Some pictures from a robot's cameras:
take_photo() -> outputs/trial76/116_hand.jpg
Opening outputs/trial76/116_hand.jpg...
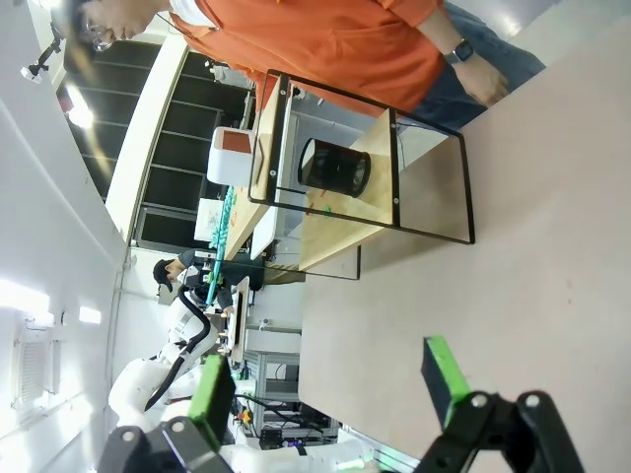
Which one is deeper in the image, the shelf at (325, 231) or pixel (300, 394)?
pixel (300, 394)
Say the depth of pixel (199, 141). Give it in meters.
5.80
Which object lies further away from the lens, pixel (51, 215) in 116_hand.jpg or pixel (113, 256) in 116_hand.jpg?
pixel (113, 256) in 116_hand.jpg
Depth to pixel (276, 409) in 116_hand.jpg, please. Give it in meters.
2.46
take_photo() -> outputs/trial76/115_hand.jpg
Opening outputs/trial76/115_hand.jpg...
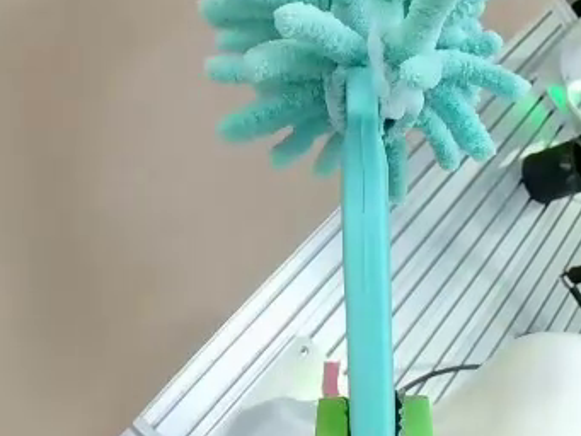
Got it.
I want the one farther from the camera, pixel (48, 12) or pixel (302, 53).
pixel (48, 12)
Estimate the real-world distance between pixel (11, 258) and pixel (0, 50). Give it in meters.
0.16
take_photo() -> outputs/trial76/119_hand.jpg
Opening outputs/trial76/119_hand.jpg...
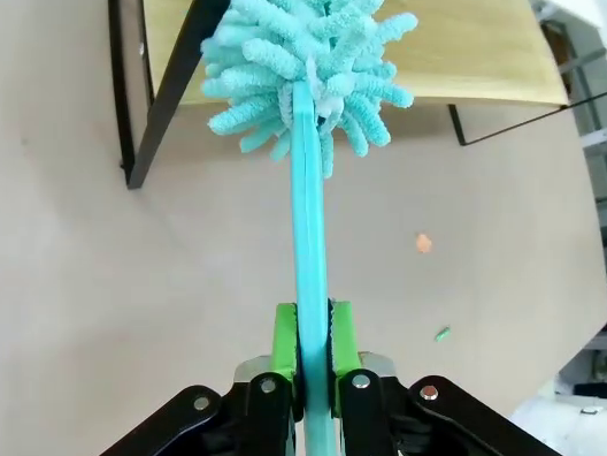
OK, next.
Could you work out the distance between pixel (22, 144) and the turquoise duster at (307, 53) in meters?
0.28
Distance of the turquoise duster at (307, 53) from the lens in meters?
0.12
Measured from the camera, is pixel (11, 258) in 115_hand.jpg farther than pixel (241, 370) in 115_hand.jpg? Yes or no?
no
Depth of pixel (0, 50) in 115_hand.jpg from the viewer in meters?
0.44
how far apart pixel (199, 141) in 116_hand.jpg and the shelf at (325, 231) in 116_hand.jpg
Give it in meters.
5.77
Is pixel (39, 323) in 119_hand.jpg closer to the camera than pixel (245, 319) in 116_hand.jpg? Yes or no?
yes
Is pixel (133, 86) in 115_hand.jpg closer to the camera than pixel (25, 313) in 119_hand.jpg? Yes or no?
no
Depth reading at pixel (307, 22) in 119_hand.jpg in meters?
0.12
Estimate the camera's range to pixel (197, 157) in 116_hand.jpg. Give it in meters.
5.80
